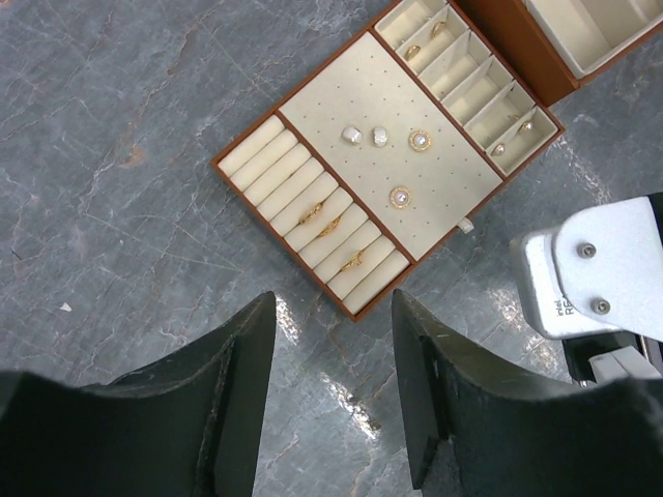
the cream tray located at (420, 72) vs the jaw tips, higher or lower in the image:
Higher.
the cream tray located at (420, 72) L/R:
Right.
